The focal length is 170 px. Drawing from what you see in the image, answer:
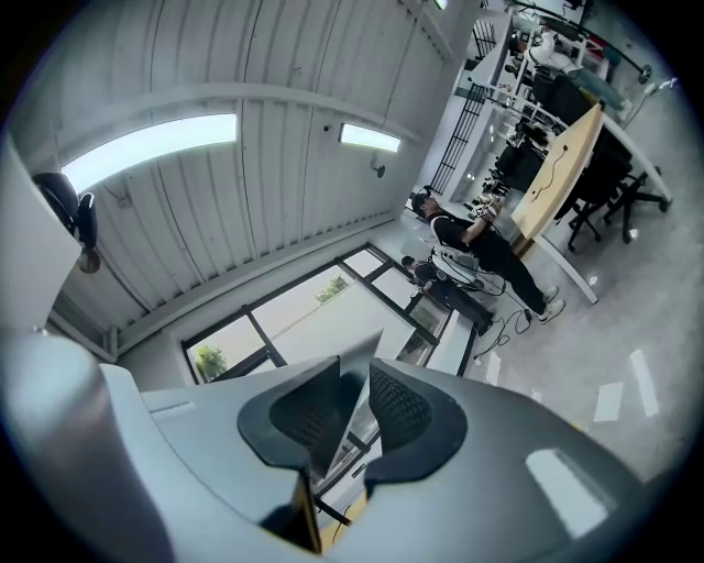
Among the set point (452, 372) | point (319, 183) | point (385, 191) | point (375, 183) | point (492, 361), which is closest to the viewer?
point (492, 361)

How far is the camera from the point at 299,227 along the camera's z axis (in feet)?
7.458

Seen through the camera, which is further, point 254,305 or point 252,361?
point 254,305

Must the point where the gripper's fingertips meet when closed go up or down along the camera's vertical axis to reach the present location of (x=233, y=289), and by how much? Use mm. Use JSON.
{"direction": "down", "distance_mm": 87}

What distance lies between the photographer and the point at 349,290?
2619mm

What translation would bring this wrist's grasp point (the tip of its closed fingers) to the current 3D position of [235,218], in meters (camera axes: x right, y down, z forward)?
(-1.247, -0.692, 1.389)

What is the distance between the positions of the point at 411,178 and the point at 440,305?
2.816m

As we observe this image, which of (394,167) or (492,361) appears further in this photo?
(394,167)

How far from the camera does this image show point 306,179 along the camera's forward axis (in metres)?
1.830

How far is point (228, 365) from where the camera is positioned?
1.484 meters

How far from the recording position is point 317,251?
2590 mm

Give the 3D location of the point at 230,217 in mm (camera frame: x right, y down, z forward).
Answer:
(-1283, -636, 1439)

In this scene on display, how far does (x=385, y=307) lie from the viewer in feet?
8.381

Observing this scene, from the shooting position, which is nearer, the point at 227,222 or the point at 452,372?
the point at 227,222

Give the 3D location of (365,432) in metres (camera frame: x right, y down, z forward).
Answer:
(0.124, 1.646, 1.394)

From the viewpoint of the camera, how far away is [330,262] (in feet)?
9.569

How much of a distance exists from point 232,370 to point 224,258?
4.151ft

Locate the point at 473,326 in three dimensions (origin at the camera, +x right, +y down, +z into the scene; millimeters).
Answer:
(1843, 737, 2198)

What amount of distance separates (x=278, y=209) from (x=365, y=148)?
1563 millimetres

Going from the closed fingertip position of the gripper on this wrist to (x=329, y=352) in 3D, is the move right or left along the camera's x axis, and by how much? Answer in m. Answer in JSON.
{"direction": "left", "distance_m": 0.291}

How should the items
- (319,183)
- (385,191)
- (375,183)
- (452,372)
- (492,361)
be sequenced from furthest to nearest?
(385,191) > (375,183) > (319,183) > (452,372) > (492,361)

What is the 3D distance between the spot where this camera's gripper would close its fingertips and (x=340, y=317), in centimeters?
222.8

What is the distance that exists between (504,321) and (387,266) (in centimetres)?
208.8

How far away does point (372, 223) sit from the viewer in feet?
11.222

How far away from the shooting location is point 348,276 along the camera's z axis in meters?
2.829

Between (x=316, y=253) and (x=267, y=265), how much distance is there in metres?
0.780

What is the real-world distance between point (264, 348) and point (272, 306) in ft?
2.018
